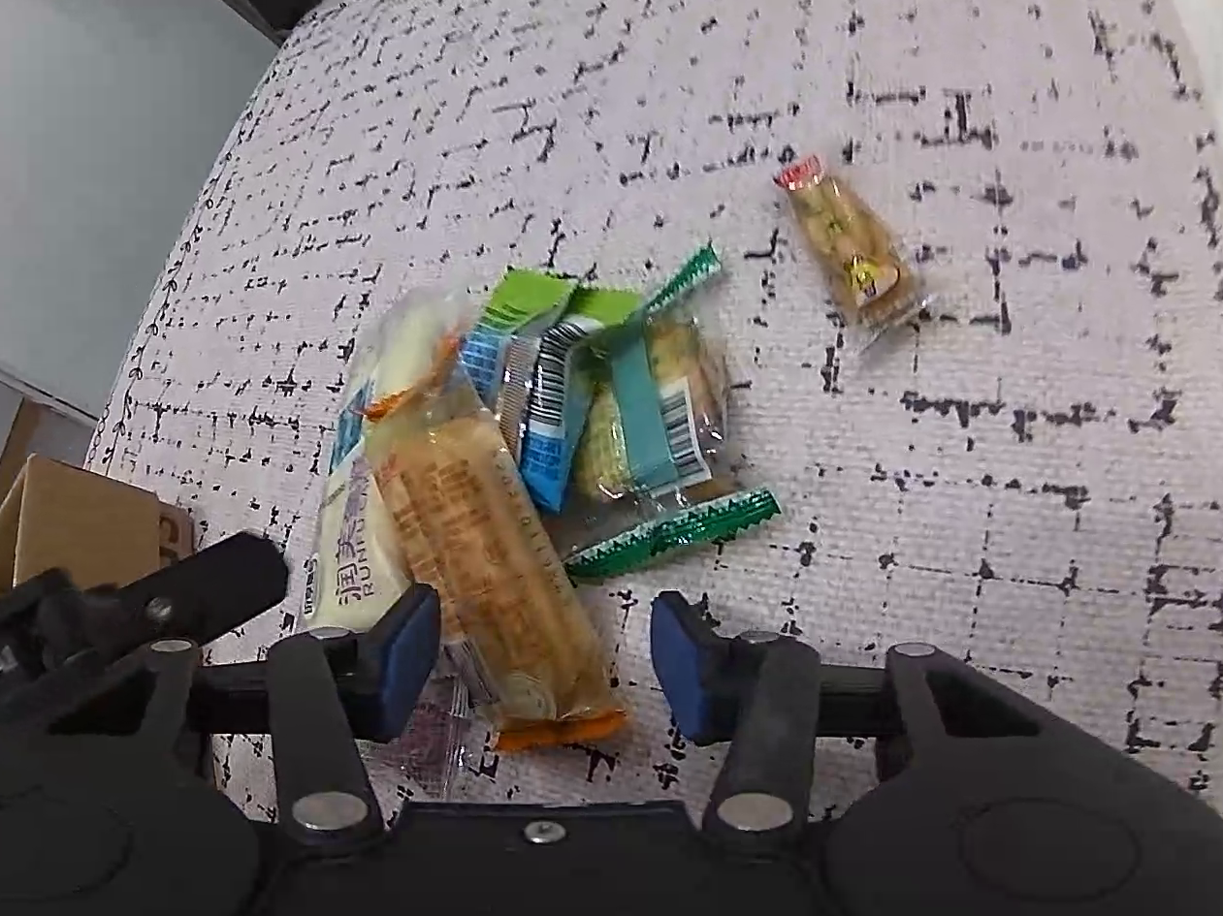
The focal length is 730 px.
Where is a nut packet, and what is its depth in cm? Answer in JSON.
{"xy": [521, 641], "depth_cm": 15.1}
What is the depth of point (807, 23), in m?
0.214
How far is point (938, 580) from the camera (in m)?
0.138
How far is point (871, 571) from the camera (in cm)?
14.7
